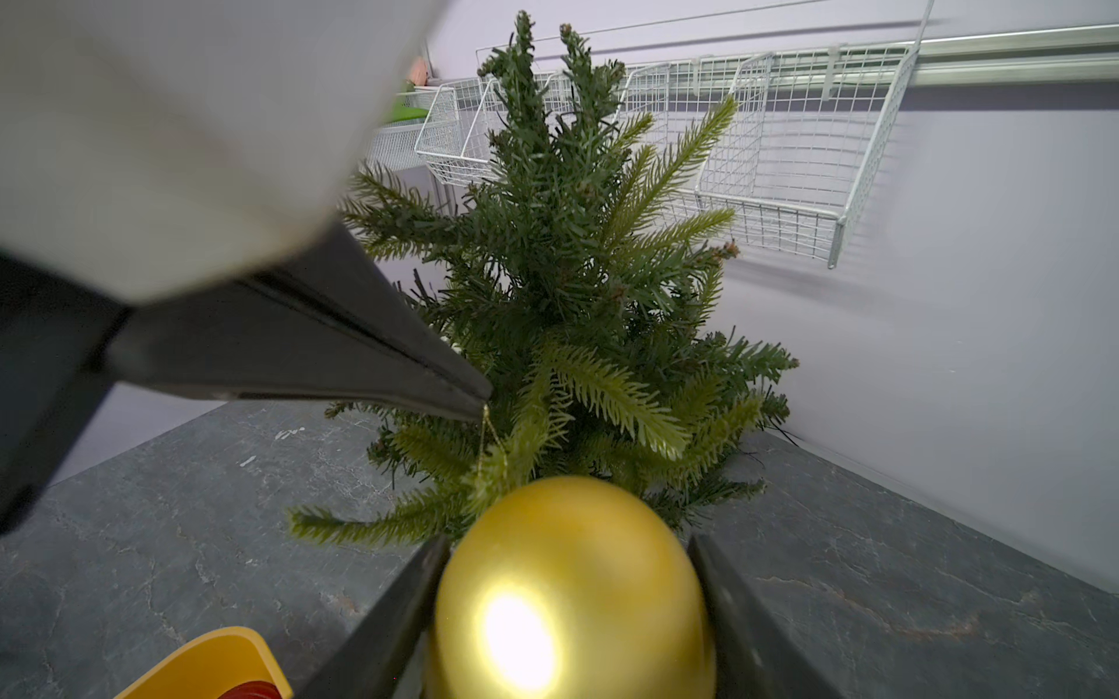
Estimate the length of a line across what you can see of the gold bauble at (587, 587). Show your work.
Physical size ≈ 5.1 cm
Endpoints: (439, 587), (700, 587)
Apparent size = 700 − 439 = 261 px
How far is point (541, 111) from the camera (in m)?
0.183
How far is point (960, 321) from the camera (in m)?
0.365
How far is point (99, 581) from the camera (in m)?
0.408
